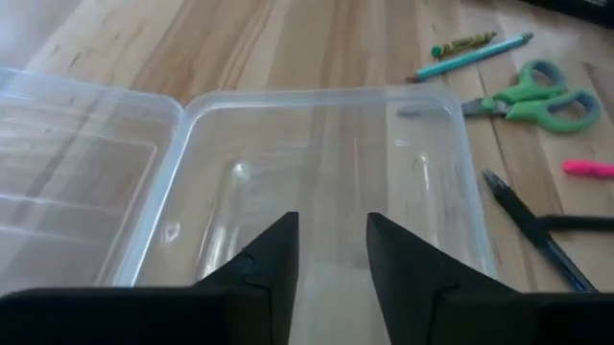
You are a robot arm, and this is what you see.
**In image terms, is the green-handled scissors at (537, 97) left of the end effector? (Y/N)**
N.

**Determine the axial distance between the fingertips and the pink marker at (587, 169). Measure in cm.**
12.7 centimeters.

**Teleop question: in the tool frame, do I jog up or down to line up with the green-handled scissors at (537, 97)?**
Up.

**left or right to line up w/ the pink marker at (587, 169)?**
Right.

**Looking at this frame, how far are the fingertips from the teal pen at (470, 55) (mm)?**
252 millimeters.

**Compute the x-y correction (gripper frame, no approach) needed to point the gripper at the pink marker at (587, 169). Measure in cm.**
Right by 20.3 centimeters and down by 2.1 centimeters.

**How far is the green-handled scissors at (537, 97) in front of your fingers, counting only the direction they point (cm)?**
17.4 centimeters.

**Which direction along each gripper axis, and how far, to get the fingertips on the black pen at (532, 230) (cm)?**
Right by 13.0 centimeters, down by 4.3 centimeters and forward by 7.4 centimeters.

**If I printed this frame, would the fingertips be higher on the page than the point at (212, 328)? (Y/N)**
Y.

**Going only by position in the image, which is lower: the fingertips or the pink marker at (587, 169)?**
The fingertips.

